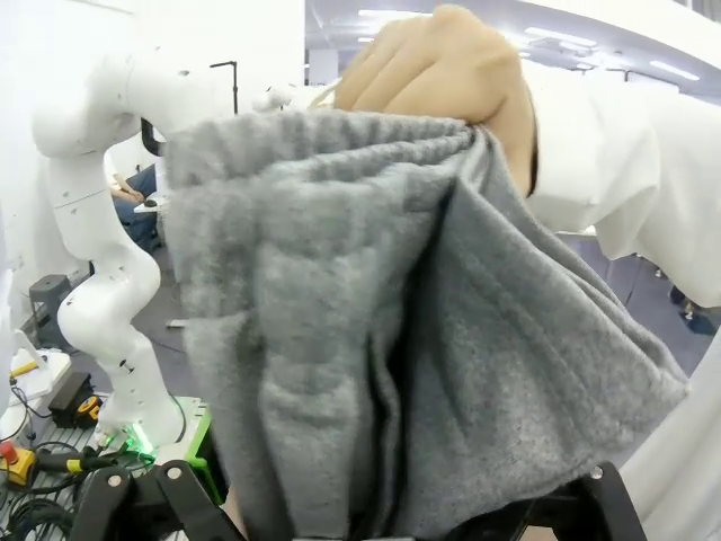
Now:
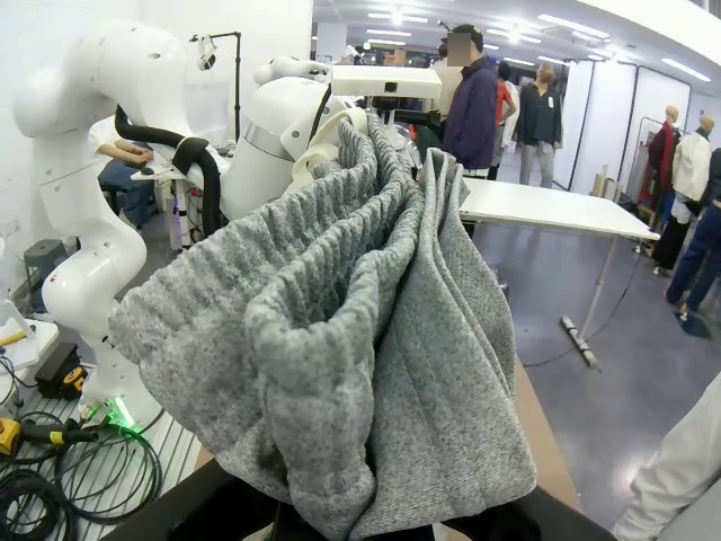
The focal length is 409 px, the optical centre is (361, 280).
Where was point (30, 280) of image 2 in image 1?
[37, 315]
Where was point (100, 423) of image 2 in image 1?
[118, 450]
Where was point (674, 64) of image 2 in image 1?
[662, 66]
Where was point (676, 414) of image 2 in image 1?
hidden
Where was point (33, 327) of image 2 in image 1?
[44, 357]
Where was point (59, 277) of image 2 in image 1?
[76, 301]
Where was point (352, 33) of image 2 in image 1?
[342, 59]
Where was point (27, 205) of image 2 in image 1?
[30, 240]
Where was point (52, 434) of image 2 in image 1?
[69, 462]
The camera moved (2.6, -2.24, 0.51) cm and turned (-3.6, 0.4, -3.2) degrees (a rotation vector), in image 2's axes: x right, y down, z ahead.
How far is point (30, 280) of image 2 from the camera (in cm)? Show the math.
Same point in image 1: (37, 315)
Lens distortion: too large to triangulate
Depth: about 207.5 cm
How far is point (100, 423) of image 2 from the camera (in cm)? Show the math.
Same point in image 1: (118, 450)
Lens distortion: too large to triangulate
Depth: about 66.5 cm
